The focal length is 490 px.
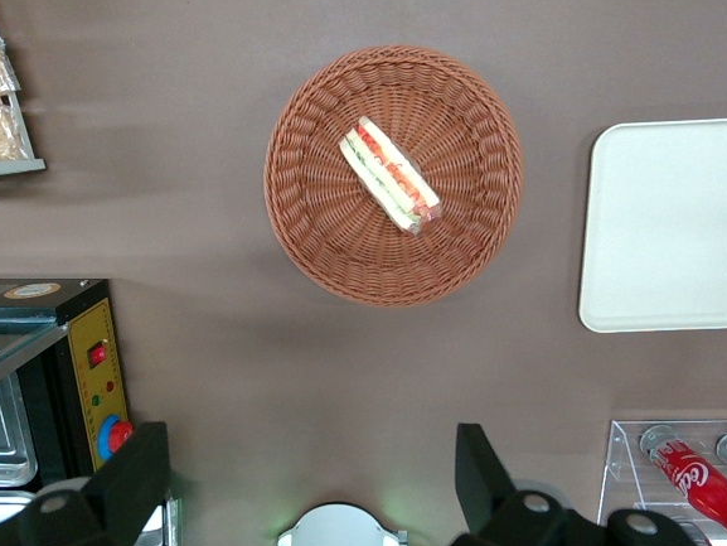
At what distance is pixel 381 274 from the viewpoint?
61.9 cm

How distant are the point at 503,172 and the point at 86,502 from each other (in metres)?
0.531

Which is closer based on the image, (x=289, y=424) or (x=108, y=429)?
(x=108, y=429)

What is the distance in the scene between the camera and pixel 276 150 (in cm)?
54.7

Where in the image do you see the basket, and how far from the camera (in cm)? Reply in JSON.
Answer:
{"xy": [313, 235], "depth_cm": 60.9}

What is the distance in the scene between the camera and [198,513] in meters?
0.759

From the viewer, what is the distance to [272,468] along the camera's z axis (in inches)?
28.86

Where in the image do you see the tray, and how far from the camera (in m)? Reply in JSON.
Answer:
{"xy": [670, 230], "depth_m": 0.620}

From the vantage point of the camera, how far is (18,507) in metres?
0.613

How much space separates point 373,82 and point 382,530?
2.054ft

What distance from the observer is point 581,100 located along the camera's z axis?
22.86 inches

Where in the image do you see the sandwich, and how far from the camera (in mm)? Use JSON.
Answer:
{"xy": [389, 174], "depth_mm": 510}

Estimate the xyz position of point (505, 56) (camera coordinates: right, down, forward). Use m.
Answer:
(0.165, -0.251, 0.568)

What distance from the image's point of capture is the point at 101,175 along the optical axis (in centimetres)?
61.4

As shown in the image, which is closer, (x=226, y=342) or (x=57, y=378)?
(x=57, y=378)

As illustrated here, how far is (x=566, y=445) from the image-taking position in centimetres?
71.3

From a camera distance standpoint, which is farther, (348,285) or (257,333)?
(257,333)

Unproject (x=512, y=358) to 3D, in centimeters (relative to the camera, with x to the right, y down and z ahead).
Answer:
(20.4, 11.8, 67.6)

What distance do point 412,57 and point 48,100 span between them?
1.465 ft

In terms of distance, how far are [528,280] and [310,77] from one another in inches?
14.59
